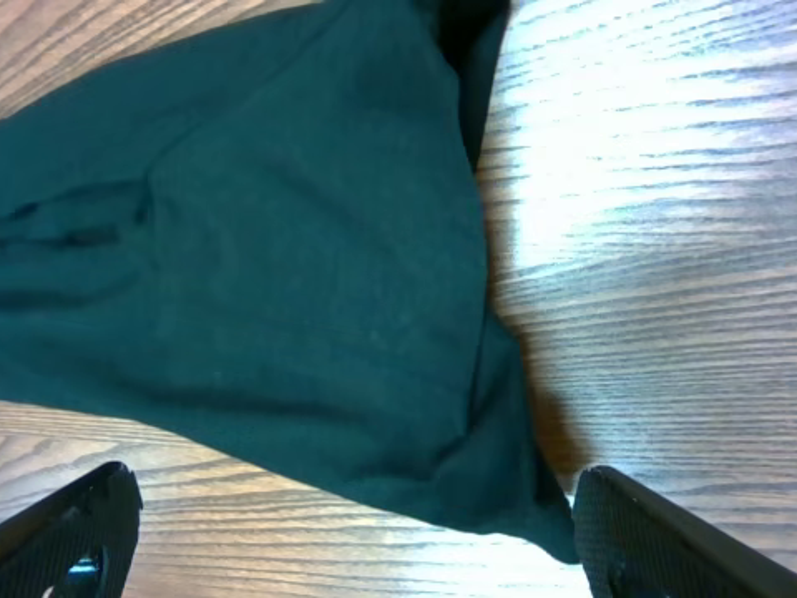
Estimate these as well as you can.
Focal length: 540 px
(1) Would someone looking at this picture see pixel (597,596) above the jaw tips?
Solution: No
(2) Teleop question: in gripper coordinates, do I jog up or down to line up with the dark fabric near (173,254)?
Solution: Down
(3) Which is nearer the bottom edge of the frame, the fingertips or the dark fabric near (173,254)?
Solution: The fingertips
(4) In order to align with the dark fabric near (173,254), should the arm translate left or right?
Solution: Left
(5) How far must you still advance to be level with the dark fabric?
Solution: 0.208 m
